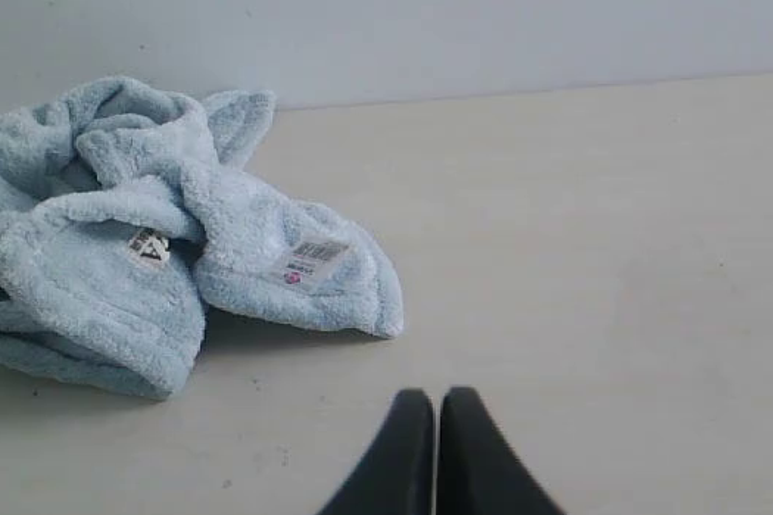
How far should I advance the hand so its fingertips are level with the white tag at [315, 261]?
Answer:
Roughly 10.3 inches.
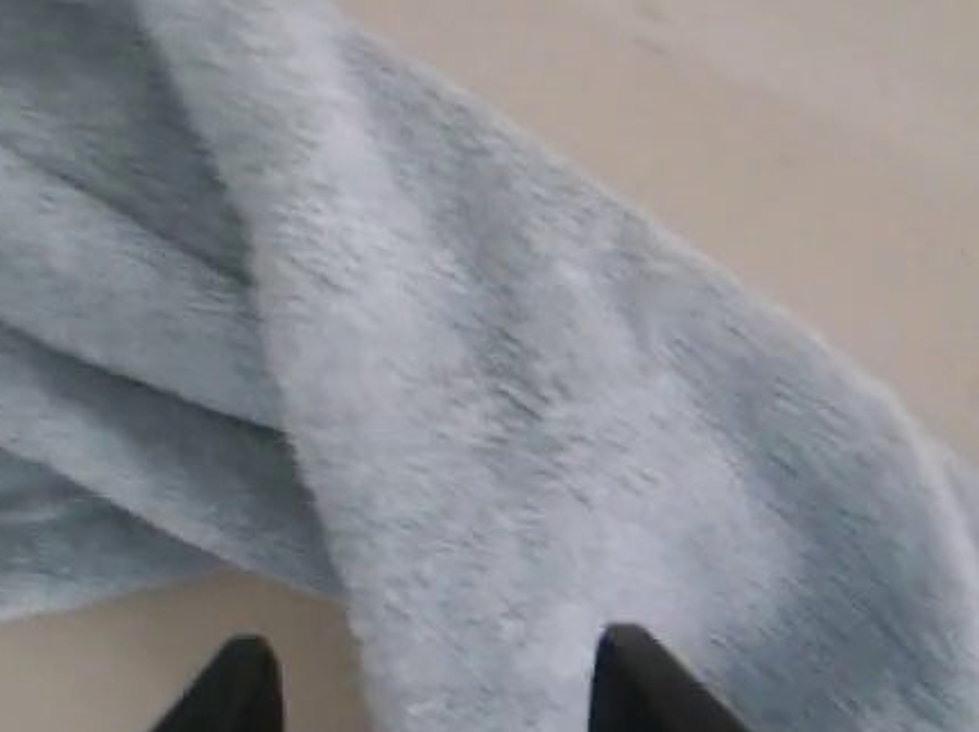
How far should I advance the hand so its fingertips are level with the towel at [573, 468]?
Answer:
Roughly 3.3 inches.
